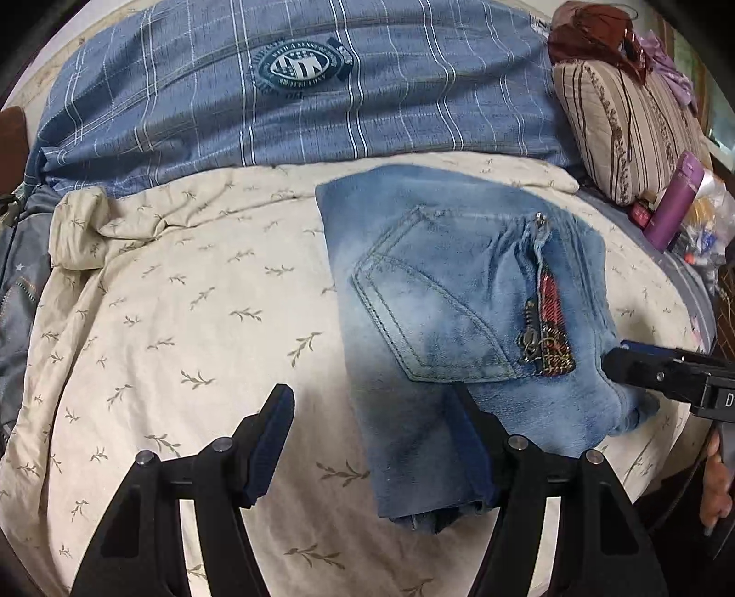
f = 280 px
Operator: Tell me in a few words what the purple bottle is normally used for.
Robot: Holding drinks
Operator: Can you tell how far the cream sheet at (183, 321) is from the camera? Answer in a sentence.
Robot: The scene depth at the cream sheet at (183, 321) is 17.9 cm.
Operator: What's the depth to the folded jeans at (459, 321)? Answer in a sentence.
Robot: The distance from the camera to the folded jeans at (459, 321) is 12.2 cm.
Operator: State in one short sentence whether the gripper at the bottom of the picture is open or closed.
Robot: The gripper is open.
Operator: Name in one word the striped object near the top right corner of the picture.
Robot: Pillow
